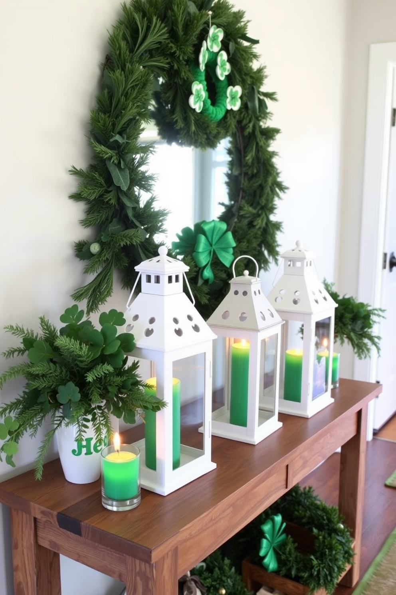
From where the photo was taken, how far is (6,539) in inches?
49.4

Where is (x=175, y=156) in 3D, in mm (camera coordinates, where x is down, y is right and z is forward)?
(-383, -60, 1576)

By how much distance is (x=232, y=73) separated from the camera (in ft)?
5.52

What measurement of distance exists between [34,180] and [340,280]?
2104 mm

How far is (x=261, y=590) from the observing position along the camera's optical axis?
1786mm

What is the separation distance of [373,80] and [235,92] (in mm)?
1428

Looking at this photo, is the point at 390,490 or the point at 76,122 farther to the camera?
the point at 390,490

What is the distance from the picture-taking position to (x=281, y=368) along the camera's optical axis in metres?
1.76

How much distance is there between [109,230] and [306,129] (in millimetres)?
1360

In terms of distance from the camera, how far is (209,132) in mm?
1647

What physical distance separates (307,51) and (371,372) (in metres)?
1.62

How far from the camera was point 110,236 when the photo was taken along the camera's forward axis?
1345 mm

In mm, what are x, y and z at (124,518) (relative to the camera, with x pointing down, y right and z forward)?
(406, -135, 1065)

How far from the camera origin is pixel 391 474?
2773 mm

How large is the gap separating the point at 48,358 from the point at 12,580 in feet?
1.76

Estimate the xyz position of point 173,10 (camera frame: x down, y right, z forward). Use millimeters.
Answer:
(-690, -59, 1397)

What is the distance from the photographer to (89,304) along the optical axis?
1.33 m

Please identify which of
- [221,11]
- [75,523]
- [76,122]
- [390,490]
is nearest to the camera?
[75,523]

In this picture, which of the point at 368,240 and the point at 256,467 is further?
the point at 368,240

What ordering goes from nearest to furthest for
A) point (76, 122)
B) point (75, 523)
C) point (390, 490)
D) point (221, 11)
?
point (75, 523) → point (76, 122) → point (221, 11) → point (390, 490)

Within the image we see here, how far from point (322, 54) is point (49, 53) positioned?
1653 mm

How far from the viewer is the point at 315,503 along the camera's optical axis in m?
1.95
